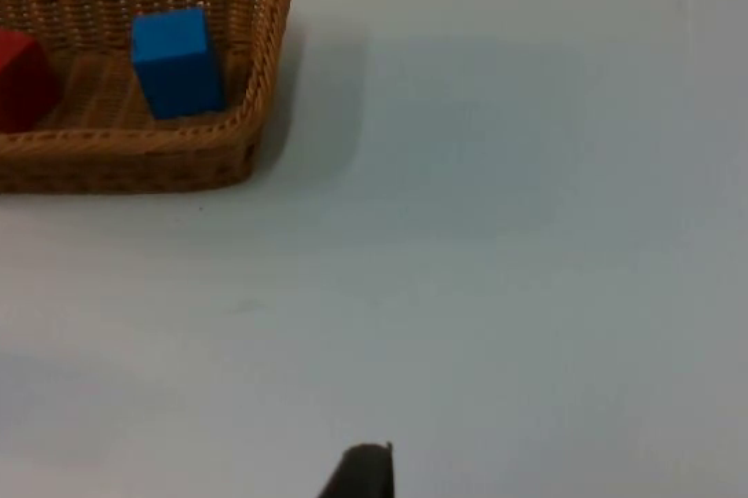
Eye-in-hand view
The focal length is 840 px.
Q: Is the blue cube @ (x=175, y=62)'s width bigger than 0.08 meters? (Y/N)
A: N
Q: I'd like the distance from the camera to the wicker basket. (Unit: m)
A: 0.498 meters
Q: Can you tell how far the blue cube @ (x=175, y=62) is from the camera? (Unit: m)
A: 0.554 meters
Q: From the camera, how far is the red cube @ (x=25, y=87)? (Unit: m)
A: 0.574 meters
